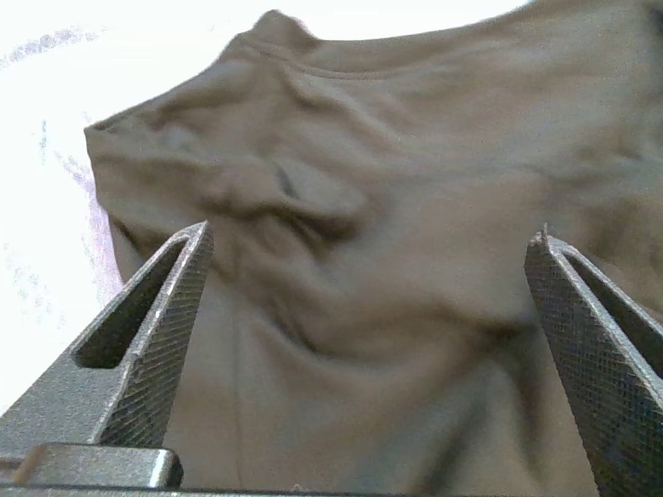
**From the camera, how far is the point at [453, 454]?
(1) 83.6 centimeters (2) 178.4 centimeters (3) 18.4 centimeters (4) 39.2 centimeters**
(3) 18.4 centimeters

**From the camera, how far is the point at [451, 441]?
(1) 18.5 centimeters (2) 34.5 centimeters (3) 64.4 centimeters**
(1) 18.5 centimeters

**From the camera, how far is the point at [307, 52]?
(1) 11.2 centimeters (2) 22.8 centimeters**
(2) 22.8 centimeters

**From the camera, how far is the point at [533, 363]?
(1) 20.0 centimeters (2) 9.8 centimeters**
(1) 20.0 centimeters

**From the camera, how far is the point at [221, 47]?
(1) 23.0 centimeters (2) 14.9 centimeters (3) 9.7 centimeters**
(1) 23.0 centimeters

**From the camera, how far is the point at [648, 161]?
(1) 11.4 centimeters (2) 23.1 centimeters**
(2) 23.1 centimeters

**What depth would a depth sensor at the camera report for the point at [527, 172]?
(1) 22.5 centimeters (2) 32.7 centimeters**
(1) 22.5 centimeters

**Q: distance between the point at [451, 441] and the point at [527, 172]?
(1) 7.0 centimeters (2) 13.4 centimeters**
(2) 13.4 centimeters

